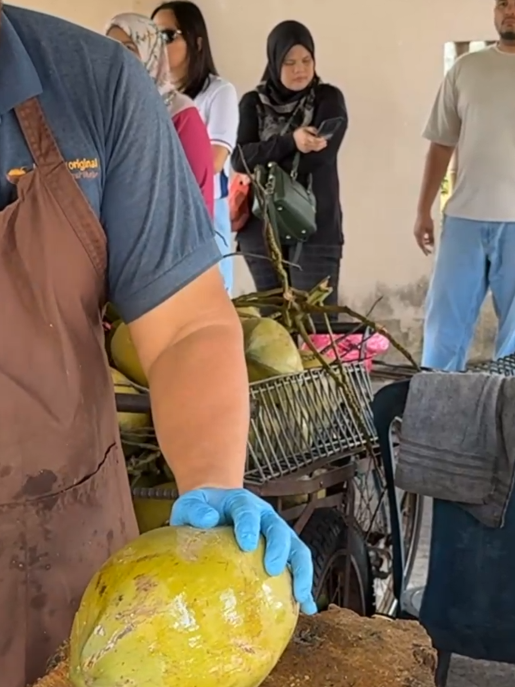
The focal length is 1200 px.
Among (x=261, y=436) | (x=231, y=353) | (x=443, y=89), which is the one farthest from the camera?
(x=443, y=89)

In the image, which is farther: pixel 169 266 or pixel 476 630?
pixel 476 630

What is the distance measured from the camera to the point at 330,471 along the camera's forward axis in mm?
2644

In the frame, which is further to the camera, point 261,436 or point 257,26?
point 257,26

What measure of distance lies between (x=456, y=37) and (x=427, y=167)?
1.70 metres

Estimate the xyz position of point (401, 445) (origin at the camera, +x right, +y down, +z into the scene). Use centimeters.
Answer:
(33, 23, 273)

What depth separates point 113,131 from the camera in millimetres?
1638

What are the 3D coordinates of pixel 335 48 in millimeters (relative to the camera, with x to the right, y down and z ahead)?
(452, -1718, 7029)

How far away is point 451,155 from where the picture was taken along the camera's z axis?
5421 millimetres

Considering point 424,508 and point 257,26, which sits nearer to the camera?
point 424,508

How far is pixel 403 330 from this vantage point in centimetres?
724

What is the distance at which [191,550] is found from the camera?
1.24 metres

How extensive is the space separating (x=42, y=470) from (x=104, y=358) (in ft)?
0.63

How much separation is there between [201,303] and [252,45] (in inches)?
226

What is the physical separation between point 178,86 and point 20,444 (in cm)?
347

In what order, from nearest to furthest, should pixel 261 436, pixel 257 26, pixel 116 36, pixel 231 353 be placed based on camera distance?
pixel 231 353 < pixel 261 436 < pixel 116 36 < pixel 257 26

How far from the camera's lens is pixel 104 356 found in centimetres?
171

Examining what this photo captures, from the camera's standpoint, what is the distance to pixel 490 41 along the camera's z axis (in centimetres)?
677

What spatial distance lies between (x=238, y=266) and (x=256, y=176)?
3.09 metres

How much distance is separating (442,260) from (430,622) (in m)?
2.69

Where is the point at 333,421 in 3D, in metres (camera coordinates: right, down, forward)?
(0.17, 0.17, 2.67)

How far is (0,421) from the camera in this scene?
157cm

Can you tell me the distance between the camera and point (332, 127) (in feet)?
18.8
